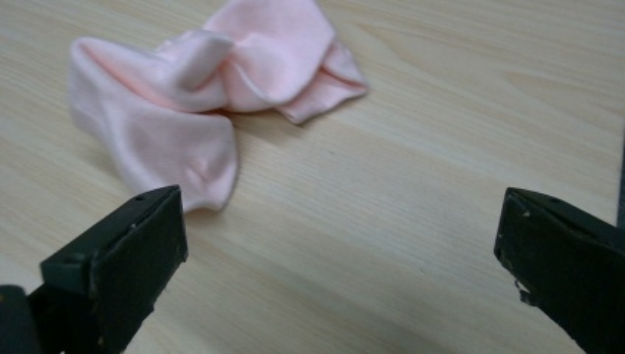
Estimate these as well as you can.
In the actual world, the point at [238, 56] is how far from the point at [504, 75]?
They're about 0.142 m apart.
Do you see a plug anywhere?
no
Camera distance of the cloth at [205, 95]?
Looks like 0.141 m.
